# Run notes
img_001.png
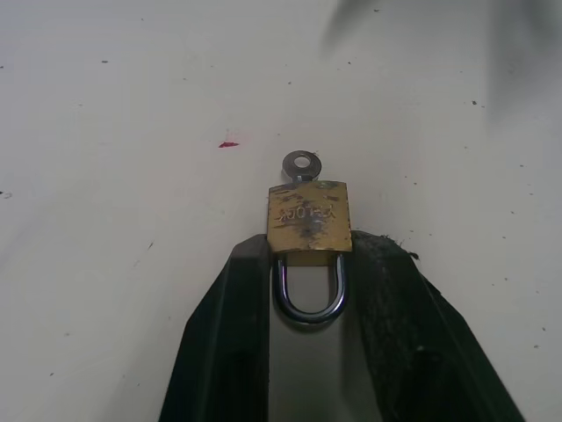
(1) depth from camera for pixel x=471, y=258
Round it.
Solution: 4 inches
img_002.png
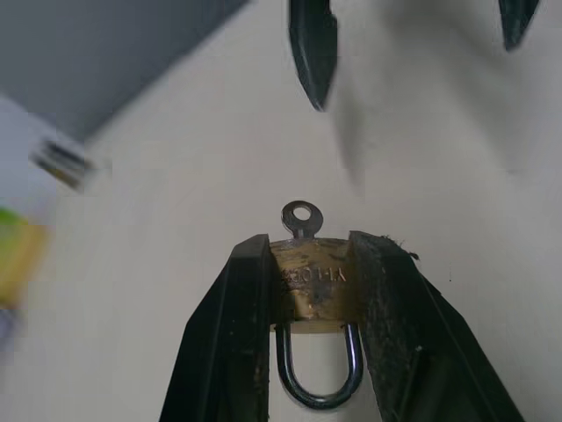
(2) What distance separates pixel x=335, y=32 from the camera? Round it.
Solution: 6 inches
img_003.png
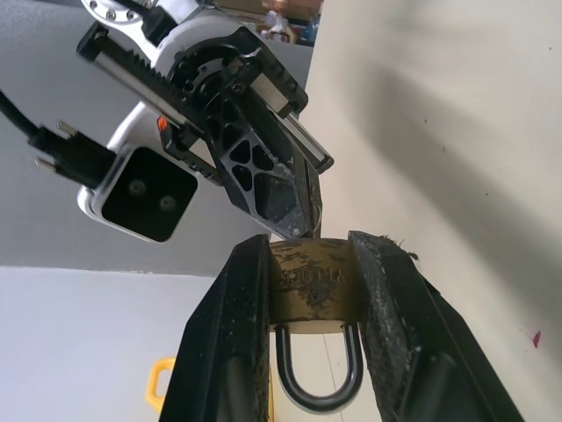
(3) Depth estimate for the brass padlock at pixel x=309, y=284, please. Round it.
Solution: 3 inches
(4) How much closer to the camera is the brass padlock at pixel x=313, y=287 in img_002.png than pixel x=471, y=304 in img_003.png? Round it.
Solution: 4 inches
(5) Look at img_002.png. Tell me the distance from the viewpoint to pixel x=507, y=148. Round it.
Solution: 6 inches
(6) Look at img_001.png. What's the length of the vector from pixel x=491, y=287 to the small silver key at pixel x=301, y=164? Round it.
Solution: 3 inches
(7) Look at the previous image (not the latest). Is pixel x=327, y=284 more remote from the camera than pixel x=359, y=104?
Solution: no
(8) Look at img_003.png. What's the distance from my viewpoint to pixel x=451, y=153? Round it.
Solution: 8 inches
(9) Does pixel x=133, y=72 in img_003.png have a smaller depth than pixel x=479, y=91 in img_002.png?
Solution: yes
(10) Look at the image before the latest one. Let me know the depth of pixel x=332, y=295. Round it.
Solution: 3 inches
